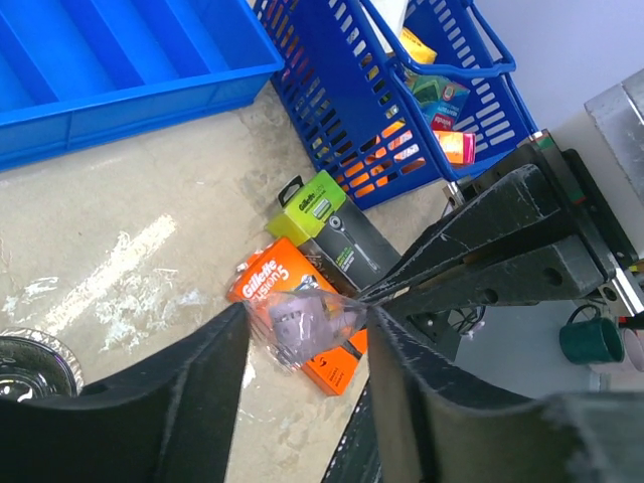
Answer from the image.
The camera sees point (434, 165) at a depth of 423 mm.
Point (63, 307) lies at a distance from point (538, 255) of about 376 mm.
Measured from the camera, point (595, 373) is 849 mm away.
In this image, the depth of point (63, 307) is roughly 346 mm.
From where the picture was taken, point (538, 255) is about 153 mm away.
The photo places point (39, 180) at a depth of 366 mm.
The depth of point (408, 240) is 650 mm.
